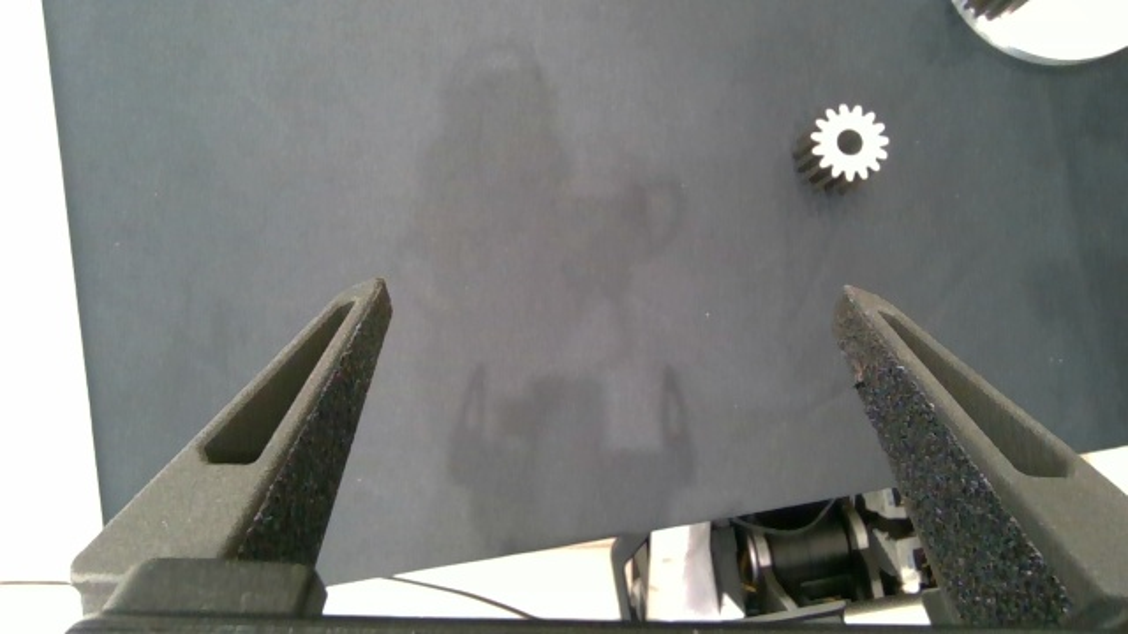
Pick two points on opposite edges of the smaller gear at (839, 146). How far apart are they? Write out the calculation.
Real span: about 4.1 cm
Edge pixels: (816, 123), (868, 175)
Apparent span = sqrt((868 - 816)^2 + (175 - 123)^2) = 74 px
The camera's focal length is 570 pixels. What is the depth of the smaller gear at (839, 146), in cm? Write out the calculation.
Depth = focal length * real span / apparent span = 570 * 4.1 / 74 = 31.6 cm
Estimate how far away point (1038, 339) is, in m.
0.333
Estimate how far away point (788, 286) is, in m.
0.332
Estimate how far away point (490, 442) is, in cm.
32.2
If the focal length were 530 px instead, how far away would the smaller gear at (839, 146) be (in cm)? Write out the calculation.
Depth = focal length * real span / apparent span = 530 * 4.1 / 74 = 29.4 cm
